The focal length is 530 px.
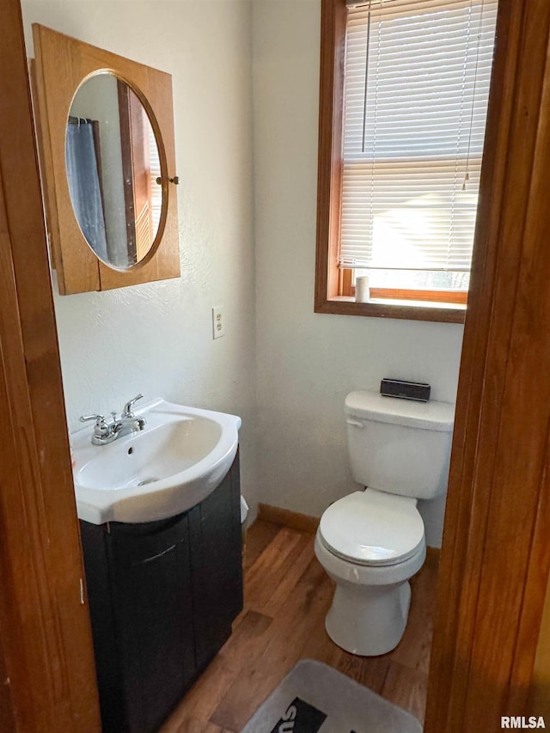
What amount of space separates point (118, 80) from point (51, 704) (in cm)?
146

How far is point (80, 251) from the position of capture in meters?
1.36

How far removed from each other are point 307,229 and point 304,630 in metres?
1.56

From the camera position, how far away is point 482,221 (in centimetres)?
58

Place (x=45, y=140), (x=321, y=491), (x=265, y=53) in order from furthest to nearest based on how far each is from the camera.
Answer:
1. (x=321, y=491)
2. (x=265, y=53)
3. (x=45, y=140)

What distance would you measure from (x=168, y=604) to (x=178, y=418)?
1.80 feet

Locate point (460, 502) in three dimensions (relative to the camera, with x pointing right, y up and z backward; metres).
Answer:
(0.22, -0.16, -0.64)

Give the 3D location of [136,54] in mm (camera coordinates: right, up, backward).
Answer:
(-403, 905, -1526)

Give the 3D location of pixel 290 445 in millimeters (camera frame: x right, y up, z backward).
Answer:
(70, -370, -2461)

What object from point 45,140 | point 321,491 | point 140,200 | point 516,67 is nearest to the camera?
point 516,67

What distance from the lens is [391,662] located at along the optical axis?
1811 millimetres

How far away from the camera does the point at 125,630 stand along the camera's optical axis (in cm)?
132

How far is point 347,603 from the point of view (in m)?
1.87

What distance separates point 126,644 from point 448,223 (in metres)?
1.74

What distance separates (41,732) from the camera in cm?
81

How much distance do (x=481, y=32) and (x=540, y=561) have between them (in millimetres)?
1828

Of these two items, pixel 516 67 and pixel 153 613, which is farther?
pixel 153 613

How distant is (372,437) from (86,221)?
1.27 m

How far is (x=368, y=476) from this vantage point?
82.2 inches

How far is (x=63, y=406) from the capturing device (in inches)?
30.4

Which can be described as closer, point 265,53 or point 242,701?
point 242,701

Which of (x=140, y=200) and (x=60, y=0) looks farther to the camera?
(x=140, y=200)

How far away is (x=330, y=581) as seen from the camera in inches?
86.4
